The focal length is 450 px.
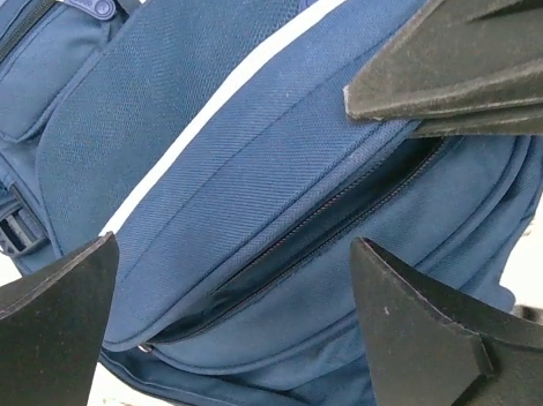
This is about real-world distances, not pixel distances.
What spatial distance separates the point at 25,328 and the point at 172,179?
0.317 feet

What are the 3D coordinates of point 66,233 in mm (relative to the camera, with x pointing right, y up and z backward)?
(-111, -17, -241)

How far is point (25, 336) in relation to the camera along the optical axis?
0.089 meters

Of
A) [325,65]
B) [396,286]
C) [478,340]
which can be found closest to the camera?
[478,340]

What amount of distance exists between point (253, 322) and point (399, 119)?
0.135 metres

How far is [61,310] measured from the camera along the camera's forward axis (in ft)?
0.346

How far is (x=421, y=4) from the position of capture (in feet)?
0.478

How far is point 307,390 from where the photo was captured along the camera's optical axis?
261 mm

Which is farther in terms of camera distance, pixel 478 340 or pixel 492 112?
pixel 492 112

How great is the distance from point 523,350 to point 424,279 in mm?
49

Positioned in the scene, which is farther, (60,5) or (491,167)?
(60,5)

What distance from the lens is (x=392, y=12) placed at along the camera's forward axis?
5.87 inches

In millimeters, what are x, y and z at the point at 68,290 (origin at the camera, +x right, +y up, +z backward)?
(-50, -21, -109)

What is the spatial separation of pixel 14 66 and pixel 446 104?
25.2cm

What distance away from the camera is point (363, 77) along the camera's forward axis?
13.3 cm

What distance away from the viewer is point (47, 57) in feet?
0.860

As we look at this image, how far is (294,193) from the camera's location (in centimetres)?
15.8

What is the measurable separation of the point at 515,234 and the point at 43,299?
0.678 ft

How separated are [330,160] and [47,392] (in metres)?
0.104

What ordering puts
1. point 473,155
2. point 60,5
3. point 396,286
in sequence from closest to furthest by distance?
point 396,286
point 473,155
point 60,5

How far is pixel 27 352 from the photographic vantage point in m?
0.089

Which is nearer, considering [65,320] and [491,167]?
[65,320]

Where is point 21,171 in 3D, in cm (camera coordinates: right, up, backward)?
(-15.9, 2.0, -28.0)
